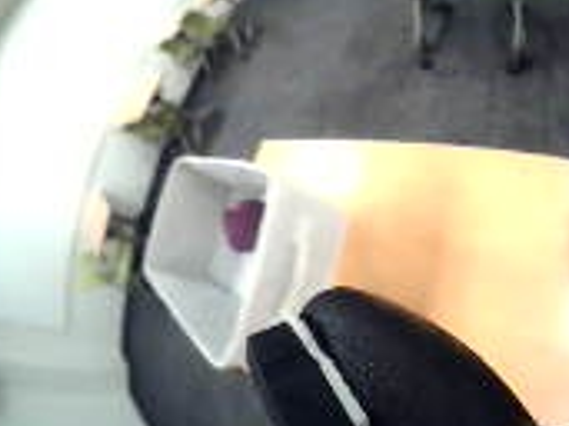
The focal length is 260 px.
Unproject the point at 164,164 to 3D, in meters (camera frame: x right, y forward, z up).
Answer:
(-1.409, 2.858, 0.539)

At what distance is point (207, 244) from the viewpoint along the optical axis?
555 mm

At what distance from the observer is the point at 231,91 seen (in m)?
2.406

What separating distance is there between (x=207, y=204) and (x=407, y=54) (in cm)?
142.6

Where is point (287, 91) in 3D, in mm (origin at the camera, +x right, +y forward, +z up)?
(13, 1823, 919)

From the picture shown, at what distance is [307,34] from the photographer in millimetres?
1893

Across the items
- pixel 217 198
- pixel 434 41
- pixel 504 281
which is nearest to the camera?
pixel 504 281

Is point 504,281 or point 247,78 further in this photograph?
point 247,78

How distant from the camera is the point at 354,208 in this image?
38.9 centimetres

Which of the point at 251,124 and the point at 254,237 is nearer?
the point at 254,237

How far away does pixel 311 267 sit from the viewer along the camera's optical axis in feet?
1.113

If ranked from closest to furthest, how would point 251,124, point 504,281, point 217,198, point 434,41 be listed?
point 504,281
point 217,198
point 434,41
point 251,124

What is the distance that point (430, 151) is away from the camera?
32.5 cm

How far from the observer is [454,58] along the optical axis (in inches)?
40.33

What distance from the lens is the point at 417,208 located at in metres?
0.324

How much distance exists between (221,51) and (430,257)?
353.7cm

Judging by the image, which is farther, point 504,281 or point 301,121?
point 301,121

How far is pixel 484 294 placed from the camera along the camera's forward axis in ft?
0.808

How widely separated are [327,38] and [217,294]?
6.573 ft

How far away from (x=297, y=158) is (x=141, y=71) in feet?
10.319

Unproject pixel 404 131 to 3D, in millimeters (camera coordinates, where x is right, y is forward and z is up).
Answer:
(586, 1141, 398)

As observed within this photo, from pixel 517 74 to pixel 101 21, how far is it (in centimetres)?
381.1

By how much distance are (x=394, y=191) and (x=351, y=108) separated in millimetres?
1217
